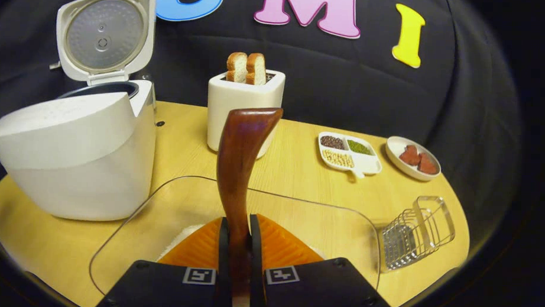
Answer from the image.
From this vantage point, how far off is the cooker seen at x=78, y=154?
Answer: Looks like 9.6 cm.
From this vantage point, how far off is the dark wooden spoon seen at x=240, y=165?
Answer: Looks like 8.6 cm.
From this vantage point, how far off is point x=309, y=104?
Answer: Looks like 63.6 cm.
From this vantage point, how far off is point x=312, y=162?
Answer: Looks like 40.0 cm.
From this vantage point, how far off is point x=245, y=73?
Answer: Looks like 31.0 cm.
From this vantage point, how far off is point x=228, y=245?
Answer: Looks like 9.9 cm.
